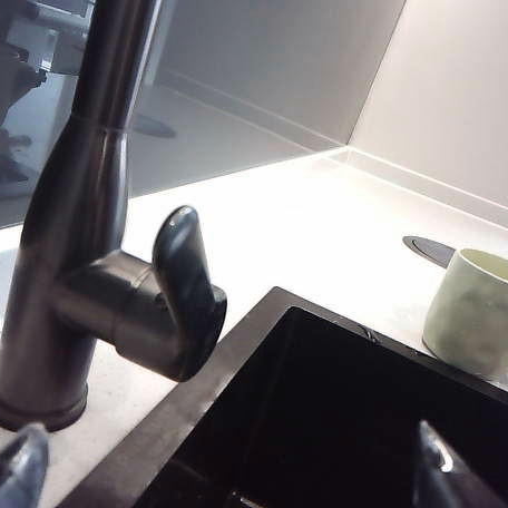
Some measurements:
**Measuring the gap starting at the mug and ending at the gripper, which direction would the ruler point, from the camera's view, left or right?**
left

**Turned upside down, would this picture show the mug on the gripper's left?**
yes

